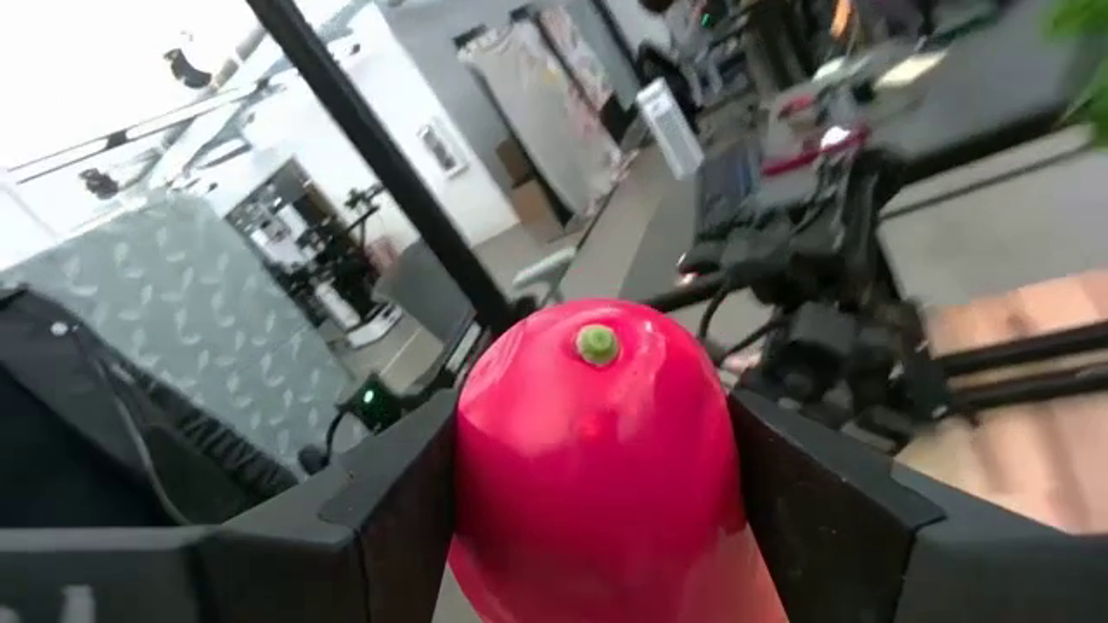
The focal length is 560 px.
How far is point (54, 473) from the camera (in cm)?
69.5
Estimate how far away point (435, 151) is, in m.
4.969
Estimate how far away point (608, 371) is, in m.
0.085
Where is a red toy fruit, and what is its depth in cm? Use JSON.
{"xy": [601, 539], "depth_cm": 8.1}
